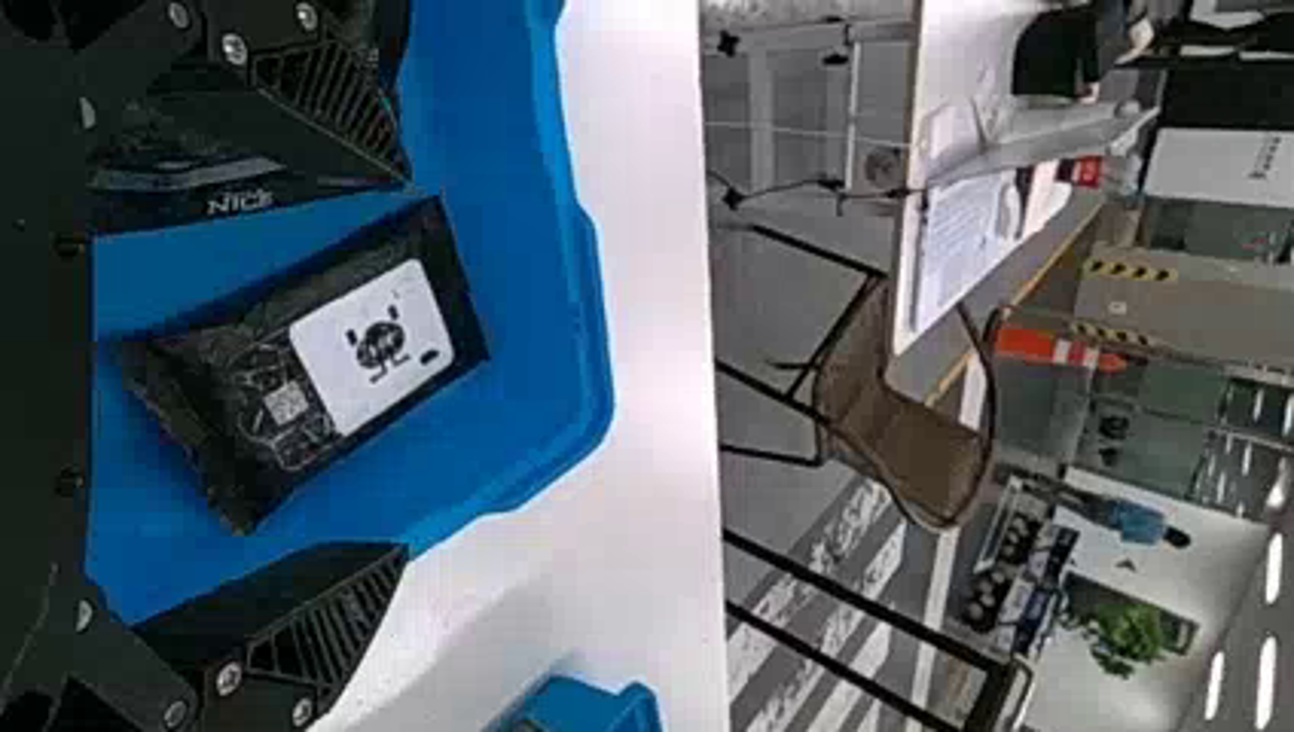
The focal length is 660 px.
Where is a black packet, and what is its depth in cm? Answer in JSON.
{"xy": [282, 382], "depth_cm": 25.6}
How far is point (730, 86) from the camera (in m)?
1.686
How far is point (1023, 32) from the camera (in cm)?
116.3
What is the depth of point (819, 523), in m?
3.012
